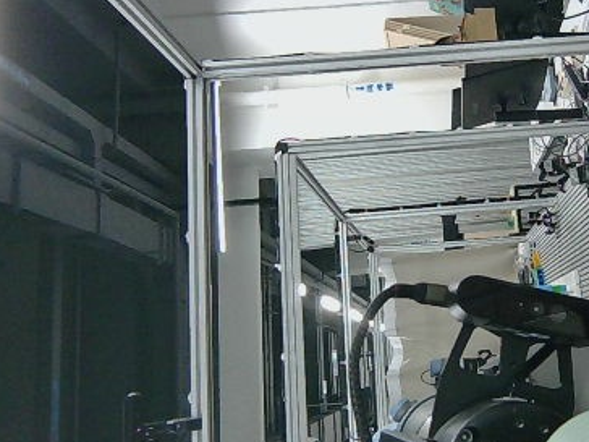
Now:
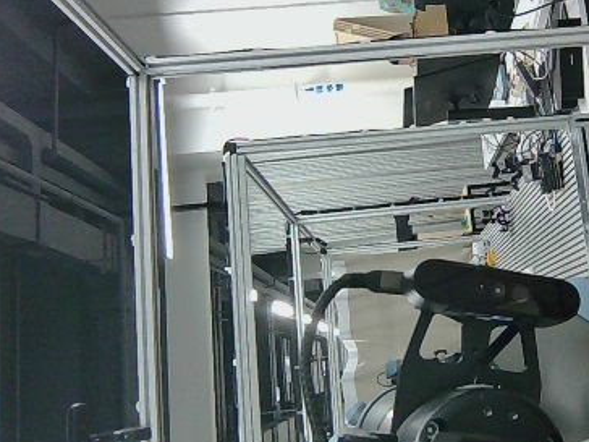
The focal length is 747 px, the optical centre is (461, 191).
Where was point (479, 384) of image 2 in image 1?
[514, 397]
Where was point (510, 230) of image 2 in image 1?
[556, 232]
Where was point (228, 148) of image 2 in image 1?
[280, 147]
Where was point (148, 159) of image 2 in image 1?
[203, 159]
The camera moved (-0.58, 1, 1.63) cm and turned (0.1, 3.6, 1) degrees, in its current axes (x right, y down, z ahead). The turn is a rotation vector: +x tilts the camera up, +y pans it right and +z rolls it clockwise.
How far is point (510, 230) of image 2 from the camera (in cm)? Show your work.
Match in image 1: (556, 232)
Lens distortion: small
Corrected for the turn = (556, 232) rotated by (-0.1, -3.6, -1) degrees = (509, 232)
Parallax in y = 232 − 230 = 2 px, too small to triangulate
Depth ≈ 326.6 cm
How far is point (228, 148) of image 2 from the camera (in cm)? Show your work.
Match in image 1: (280, 147)
Lens distortion: small
Corrected for the turn = (280, 147) rotated by (-0.1, -3.6, -1) degrees = (229, 151)
Parallax in y = 151 − 148 = 3 px, too small to triangulate
Depth ≈ 206.3 cm
